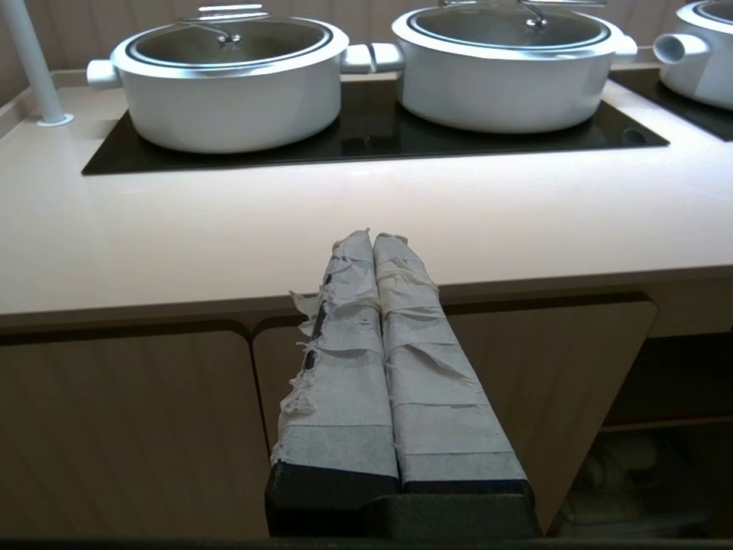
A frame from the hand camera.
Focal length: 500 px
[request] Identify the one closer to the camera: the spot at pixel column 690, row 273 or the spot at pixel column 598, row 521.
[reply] the spot at pixel column 690, row 273
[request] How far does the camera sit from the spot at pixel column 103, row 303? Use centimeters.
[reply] 40.4 cm
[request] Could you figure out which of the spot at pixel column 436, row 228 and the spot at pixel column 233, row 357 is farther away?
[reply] the spot at pixel column 436, row 228
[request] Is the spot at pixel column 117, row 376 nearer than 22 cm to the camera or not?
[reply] no
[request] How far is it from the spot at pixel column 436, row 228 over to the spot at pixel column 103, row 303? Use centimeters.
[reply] 32.3 cm
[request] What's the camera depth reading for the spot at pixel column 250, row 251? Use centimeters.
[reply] 47.0 cm
